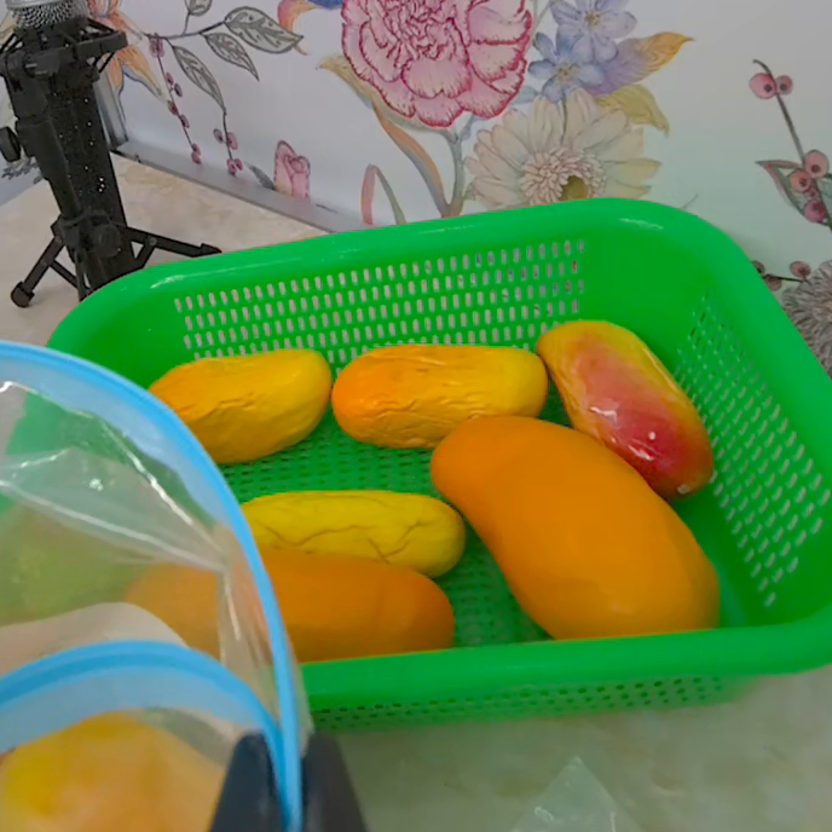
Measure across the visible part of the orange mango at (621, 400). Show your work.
Actual size ≈ 10.5 cm
Edge pixels: (564, 324), (690, 492)
Apparent size = sqrt((690 - 564)^2 + (492 - 324)^2) = 210 px
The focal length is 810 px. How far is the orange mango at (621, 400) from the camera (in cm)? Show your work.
Distance from the camera = focal length * actual size / apparent size = 810 * 10.5 / 210 = 40.5 cm
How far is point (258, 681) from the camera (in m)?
0.089
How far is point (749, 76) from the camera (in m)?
0.424
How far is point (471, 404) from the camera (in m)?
0.435
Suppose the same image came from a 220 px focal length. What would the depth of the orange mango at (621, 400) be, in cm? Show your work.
Distance from the camera = focal length * actual size / apparent size = 220 * 10.5 / 210 = 11.0 cm
